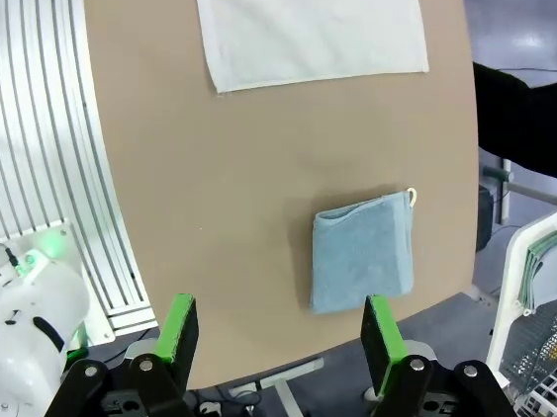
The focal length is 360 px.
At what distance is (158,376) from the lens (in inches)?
3.55

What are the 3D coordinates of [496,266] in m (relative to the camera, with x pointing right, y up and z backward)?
(1.406, -0.376, -2.007)

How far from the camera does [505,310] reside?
30.19 inches

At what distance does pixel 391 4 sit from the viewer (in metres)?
0.46

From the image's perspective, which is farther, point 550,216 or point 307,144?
point 550,216

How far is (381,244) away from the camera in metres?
0.54

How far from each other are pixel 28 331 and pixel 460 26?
80.9 cm

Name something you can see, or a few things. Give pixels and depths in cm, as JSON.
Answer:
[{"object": "folded pale blue-grey terry towel", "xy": [360, 259], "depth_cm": 53.8}, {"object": "tan table", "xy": [213, 209], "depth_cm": 46.9}]

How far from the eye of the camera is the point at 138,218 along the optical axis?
1.445 ft

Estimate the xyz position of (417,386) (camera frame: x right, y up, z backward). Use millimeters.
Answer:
(36, -46, -80)

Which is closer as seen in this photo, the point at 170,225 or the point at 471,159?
the point at 170,225

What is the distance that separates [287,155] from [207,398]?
5.140 feet

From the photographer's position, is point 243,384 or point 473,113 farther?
point 243,384

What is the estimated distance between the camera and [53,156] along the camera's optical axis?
50.3 cm

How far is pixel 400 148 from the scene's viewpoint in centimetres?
53.1

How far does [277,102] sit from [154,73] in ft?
0.53

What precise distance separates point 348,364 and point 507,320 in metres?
1.20

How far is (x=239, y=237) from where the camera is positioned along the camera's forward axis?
489mm
